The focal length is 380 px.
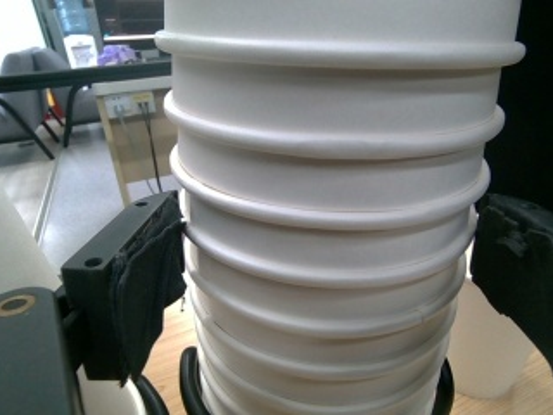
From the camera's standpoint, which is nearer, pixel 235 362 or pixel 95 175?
pixel 235 362

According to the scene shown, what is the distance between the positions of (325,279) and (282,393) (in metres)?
0.036

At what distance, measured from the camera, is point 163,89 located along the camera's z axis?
143.7 centimetres

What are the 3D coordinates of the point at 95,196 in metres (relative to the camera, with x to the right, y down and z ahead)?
(-1.068, -0.067, 2.258)

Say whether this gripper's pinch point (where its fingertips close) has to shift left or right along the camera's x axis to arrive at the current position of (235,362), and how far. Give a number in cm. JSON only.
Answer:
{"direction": "left", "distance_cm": 2.3}

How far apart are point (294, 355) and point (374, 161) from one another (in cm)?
4.4

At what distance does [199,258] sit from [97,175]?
2.758m

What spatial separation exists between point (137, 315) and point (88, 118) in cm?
348.6

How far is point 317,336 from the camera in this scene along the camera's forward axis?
73mm

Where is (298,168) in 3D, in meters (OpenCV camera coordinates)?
(0.004, -0.006, 0.061)

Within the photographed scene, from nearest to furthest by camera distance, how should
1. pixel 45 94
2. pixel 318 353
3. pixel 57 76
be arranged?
1. pixel 318 353
2. pixel 57 76
3. pixel 45 94

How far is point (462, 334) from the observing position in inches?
9.45

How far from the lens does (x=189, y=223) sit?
8.6cm

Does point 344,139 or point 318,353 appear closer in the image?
point 344,139

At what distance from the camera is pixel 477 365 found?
247 mm

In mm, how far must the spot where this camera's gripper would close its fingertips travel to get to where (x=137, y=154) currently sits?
1490

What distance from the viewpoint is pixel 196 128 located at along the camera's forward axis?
0.067 m

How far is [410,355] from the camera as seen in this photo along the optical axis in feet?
0.267

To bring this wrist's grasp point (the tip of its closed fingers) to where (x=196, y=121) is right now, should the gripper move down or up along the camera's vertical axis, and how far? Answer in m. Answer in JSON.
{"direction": "up", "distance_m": 0.023}

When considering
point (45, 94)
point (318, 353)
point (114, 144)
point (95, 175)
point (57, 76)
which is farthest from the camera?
point (45, 94)

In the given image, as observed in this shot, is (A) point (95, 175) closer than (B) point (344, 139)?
No

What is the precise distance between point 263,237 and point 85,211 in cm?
226.1

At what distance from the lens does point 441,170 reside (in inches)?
2.51

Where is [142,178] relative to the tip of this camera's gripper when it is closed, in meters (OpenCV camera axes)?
(-0.550, -0.122, 1.412)

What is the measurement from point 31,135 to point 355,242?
3.351 m

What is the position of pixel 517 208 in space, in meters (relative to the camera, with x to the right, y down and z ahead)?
(0.055, 0.000, 0.083)

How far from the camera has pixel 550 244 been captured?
72 millimetres
